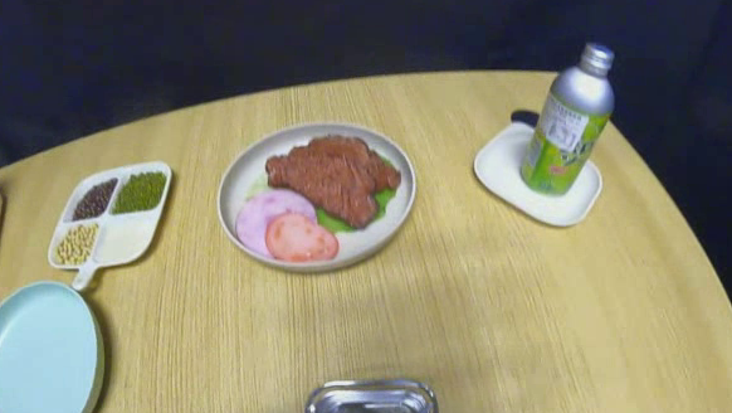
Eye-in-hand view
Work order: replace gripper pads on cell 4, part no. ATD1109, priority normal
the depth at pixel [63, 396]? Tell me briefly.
Approximately 11.2 inches.
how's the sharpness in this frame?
Somewhat soft and grainy
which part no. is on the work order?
The part number is ATD1109.
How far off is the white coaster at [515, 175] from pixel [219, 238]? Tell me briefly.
They're about 13.5 inches apart.
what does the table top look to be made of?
Light wood or wood-look laminate
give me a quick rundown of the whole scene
A light wood-grain table with a curved edge sits against a dark backdrop. A plate of what looks like meat with sliced toppings is near the middle, with a green and silver bottle on a small white dish to the right. On the left are a divided white dish holding beans or grains and part of a light blue plate, and a shiny metal container is cut off at the bottom.
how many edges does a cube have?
A cube has 12 edges.
